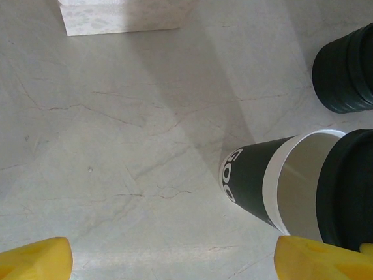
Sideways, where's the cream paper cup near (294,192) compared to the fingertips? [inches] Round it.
Right 3 in

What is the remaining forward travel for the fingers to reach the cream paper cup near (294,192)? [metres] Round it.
Roughly 0.07 m

